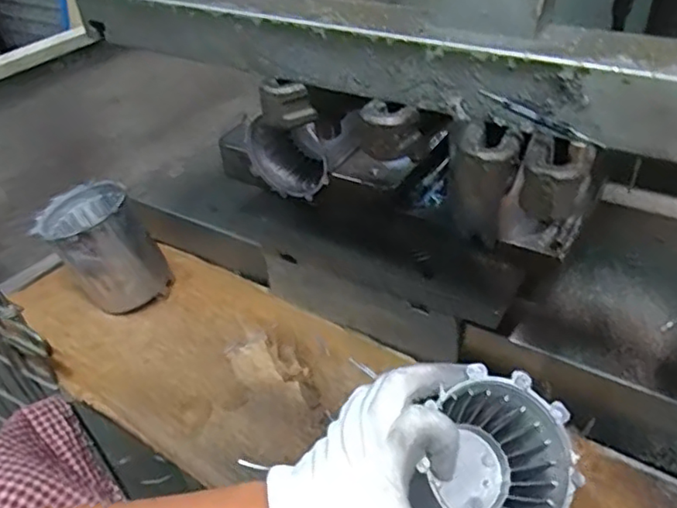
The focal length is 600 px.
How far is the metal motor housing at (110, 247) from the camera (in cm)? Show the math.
Opposite edges: (66, 191), (136, 309)
Physical size: about 14.8 cm
Size in the image = sqrt((136 - 66)^2 + (309 - 191)^2) = 137 px
Distance = focal length * physical size / size in the image = 600 * 14.8 / 137 = 64.8 cm
